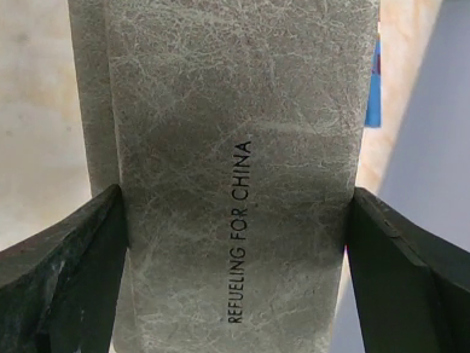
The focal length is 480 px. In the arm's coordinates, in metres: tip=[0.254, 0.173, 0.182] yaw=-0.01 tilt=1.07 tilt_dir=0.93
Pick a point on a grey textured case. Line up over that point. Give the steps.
Grey textured case: pixel (239, 48)
Spot straight below the gripper: (243, 192)
Error right in the image ~ -0.026 m
Error up in the image ~ 0.041 m
Image right, in the arm's axes = (cos(yaw), sin(yaw)) = (cos(-0.01), sin(-0.01)) = (1.000, -0.010)
Image up, in the arm's axes = (-sin(yaw), cos(yaw)) = (0.010, 1.000)
Move = error right * image right + error up * image up = -0.026 * (1.000, -0.010) + 0.041 * (0.010, 1.000) = (-0.026, 0.041) m
Target = tip + move = (0.254, 0.173) + (-0.026, 0.041) = (0.228, 0.214) m
Distance to move = sqrt((-0.026)**2 + 0.041**2) = 0.049 m
Lined up before the move (within 0.02 m)? 0.049 >= 0.02, so no
